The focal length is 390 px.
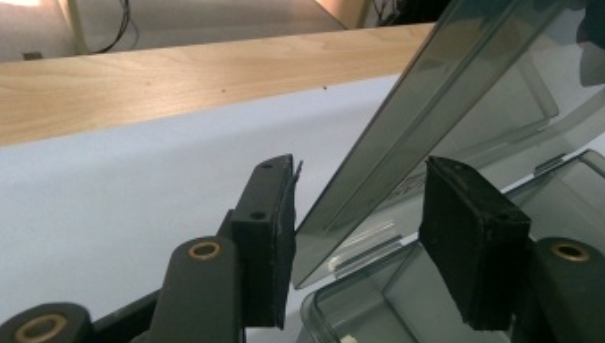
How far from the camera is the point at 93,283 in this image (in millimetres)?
151

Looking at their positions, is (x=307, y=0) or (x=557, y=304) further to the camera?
(x=307, y=0)

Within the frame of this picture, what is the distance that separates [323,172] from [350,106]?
0.224 feet

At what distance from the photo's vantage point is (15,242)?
0.156 metres

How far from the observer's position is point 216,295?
60 millimetres

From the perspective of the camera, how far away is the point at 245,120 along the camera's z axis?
0.763 feet

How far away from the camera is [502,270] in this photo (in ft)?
0.218

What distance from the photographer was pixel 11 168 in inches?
7.05

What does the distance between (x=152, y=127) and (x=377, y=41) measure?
0.253m

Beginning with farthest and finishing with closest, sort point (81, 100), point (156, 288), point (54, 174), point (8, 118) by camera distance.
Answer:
point (81, 100)
point (8, 118)
point (54, 174)
point (156, 288)

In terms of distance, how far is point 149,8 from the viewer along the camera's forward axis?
163.1 cm

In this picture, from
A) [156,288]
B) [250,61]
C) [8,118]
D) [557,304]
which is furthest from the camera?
[250,61]

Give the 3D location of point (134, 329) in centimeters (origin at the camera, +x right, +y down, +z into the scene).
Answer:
(-3.0, 2.8, 7.0)

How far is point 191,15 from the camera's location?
1.665m

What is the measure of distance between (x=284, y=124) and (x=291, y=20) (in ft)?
5.642

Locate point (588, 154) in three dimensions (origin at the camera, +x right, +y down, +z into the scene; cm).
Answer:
(16.1, -1.0, 21.0)

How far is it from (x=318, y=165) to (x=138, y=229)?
0.098 m

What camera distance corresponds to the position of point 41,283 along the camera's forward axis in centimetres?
14.7

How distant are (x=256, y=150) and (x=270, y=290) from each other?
146 mm

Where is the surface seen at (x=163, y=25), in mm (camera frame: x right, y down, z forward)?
(-545, -572, 1568)

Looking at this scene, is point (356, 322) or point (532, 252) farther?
point (356, 322)

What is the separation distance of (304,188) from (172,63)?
157 mm

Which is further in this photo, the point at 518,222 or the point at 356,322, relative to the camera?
the point at 356,322
